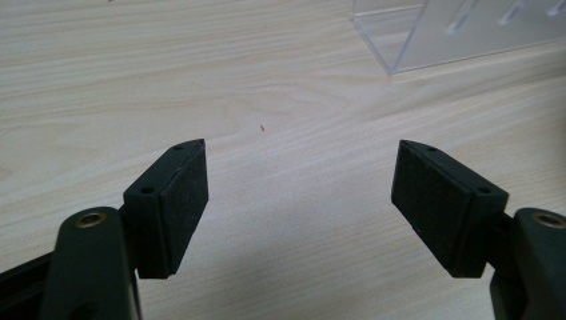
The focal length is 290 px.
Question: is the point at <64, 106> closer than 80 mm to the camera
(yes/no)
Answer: No.

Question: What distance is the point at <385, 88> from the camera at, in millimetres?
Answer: About 188 mm.

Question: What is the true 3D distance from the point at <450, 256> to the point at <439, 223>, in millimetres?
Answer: About 9 mm.

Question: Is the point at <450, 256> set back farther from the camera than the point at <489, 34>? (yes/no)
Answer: No.

